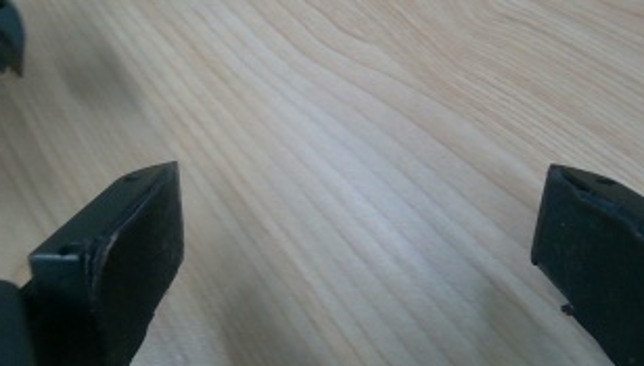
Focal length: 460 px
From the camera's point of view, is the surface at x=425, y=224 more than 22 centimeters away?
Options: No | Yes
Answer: No
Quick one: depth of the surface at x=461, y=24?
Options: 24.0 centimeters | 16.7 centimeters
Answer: 16.7 centimeters
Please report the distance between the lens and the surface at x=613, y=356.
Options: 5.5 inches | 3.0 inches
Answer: 3.0 inches
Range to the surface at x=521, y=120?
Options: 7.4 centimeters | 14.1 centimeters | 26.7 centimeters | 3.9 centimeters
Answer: 14.1 centimeters
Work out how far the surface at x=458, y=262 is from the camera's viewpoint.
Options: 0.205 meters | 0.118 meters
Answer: 0.118 meters
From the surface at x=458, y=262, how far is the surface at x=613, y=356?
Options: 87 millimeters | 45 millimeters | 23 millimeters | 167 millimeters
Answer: 45 millimeters
